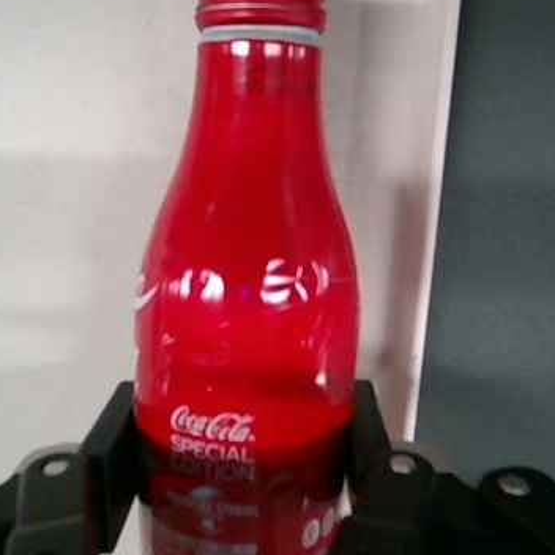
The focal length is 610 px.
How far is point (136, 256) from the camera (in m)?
0.17
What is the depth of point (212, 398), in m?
0.11
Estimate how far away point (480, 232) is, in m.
0.18
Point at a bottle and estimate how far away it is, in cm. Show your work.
Position in the image: (248, 297)
Edge pixels: (146, 256), (352, 259)
Apparent size = √((352 − 146)² + (259 − 256)²) = 206 px
Actual size ≈ 4.1 cm
Depth = focal length × actual size / apparent size = 610 × 4.1 / 206 = 12.1 cm
